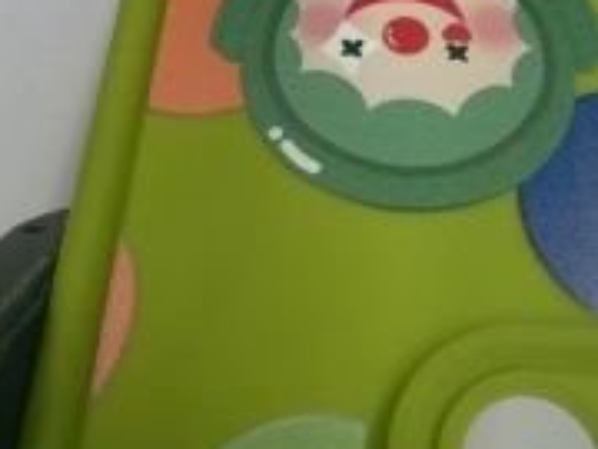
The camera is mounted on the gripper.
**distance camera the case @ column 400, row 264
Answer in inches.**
~2.8 inches

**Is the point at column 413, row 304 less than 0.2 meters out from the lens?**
yes

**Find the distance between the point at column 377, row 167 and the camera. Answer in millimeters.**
~75 millimeters

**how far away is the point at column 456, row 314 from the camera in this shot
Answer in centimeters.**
~6.9 centimeters

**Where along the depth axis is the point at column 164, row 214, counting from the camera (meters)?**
~0.075 meters

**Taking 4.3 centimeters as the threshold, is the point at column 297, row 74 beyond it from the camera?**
yes

